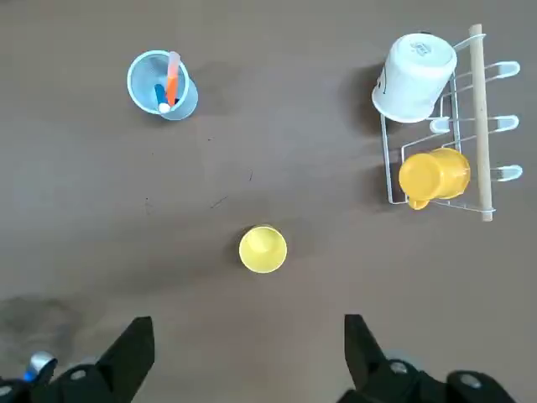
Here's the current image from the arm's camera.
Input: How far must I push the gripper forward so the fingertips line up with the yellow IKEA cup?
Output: 40.7 cm
